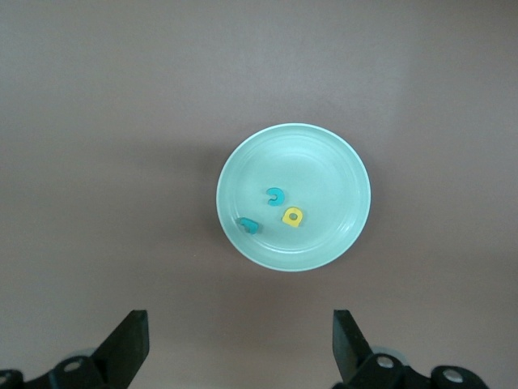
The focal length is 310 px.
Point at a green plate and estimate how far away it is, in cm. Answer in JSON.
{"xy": [301, 160], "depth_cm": 40.8}
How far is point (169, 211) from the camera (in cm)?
43.2
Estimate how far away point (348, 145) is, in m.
0.38
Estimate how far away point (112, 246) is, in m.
0.45
